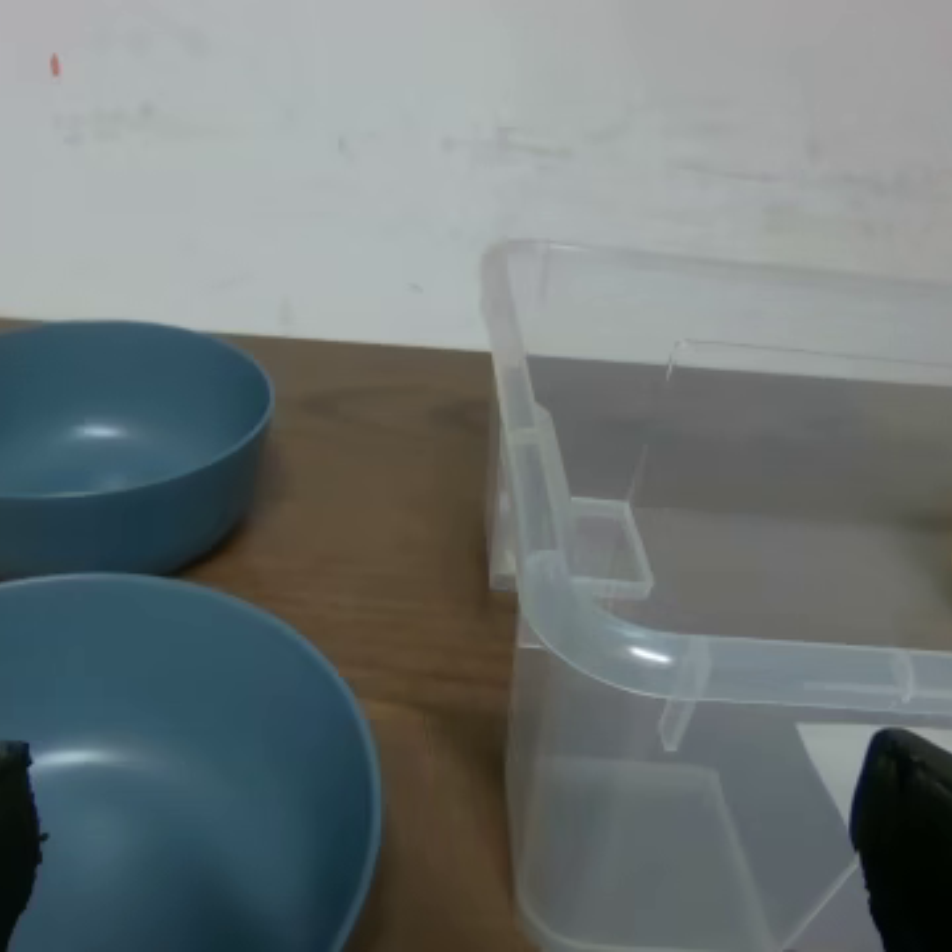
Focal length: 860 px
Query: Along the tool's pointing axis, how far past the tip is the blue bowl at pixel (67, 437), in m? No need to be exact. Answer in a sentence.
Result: Depth-wise, along the approach, the blue bowl at pixel (67, 437) lies in front of the fingers by 0.33 m.
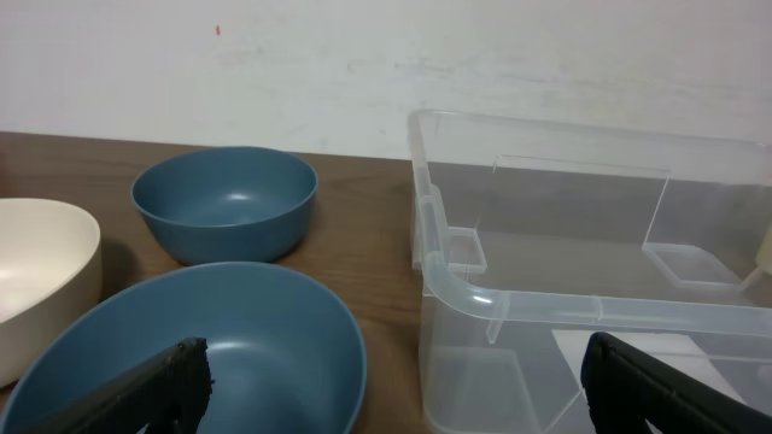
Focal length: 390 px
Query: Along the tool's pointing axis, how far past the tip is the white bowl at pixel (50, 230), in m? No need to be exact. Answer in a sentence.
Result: Depth-wise, along the approach, the white bowl at pixel (50, 230) lies in front of the fingers by 0.22 m.
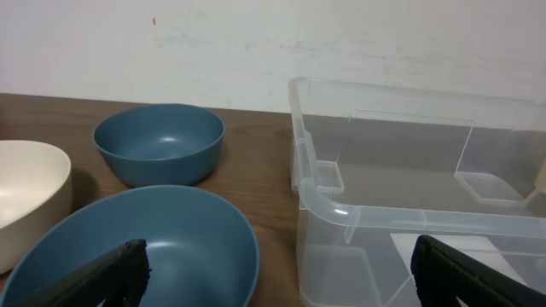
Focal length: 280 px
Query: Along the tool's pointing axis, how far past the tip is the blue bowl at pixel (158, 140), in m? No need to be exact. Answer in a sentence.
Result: Depth-wise, along the approach, the blue bowl at pixel (158, 140) lies in front of the fingers by 0.34 m.
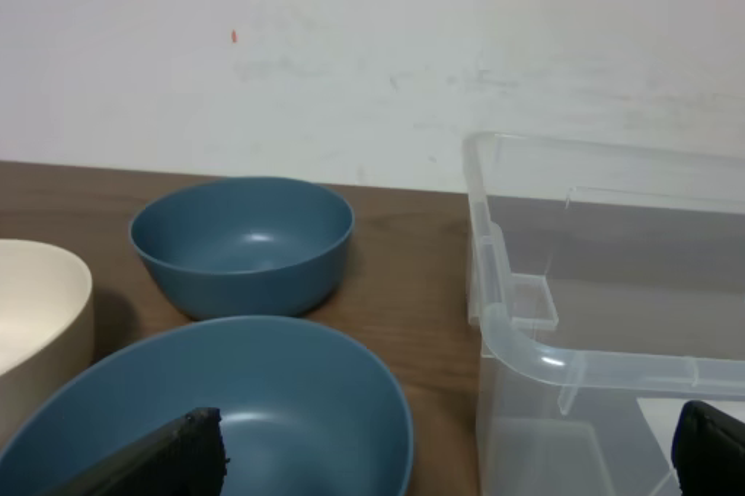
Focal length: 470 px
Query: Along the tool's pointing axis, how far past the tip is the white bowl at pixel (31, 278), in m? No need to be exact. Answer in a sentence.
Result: Depth-wise, along the approach, the white bowl at pixel (31, 278) lies in front of the fingers by 0.22 m.
